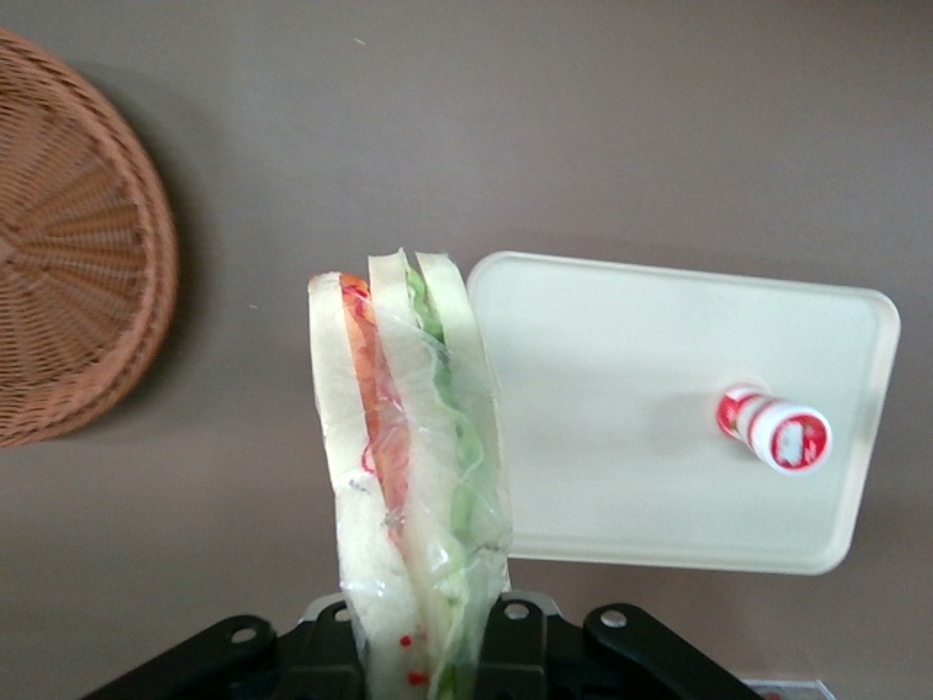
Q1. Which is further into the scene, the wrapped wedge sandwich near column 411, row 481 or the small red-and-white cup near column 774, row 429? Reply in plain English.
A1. Between the wrapped wedge sandwich near column 411, row 481 and the small red-and-white cup near column 774, row 429, the more distant from the lens is the small red-and-white cup.

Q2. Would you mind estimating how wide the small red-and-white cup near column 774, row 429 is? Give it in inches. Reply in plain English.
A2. To fit around the small red-and-white cup near column 774, row 429, the fingers should spread 1.9 in.

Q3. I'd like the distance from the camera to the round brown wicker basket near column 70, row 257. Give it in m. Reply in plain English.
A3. Relative to the camera, the round brown wicker basket near column 70, row 257 sits at a depth of 0.431 m.

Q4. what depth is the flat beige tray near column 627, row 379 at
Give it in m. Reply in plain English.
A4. The depth of the flat beige tray near column 627, row 379 is 0.489 m.

